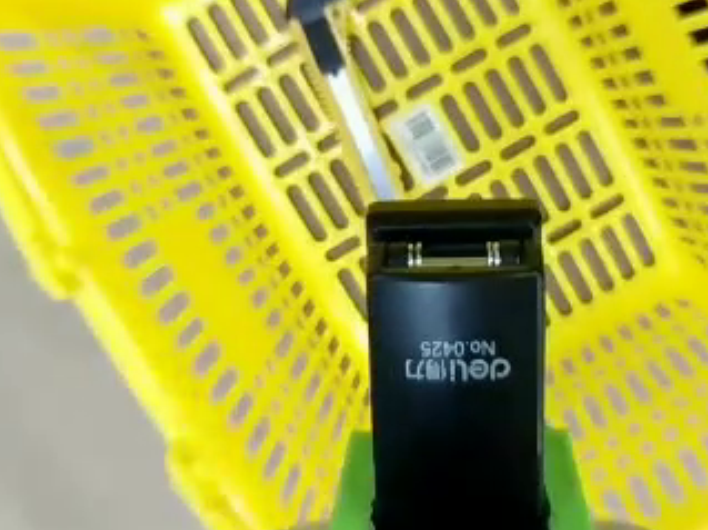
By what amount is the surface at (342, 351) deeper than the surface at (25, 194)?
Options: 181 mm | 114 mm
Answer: 181 mm
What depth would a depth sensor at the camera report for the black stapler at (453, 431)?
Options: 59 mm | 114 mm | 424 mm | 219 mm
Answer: 114 mm
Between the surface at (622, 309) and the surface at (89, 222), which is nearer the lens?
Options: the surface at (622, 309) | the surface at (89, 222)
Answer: the surface at (89, 222)
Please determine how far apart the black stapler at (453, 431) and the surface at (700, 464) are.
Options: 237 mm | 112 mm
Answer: 237 mm
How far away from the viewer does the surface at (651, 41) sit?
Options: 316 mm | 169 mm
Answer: 316 mm
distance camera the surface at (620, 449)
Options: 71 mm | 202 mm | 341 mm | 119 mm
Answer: 341 mm
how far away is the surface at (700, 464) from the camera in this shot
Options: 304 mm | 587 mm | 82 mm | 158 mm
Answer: 304 mm
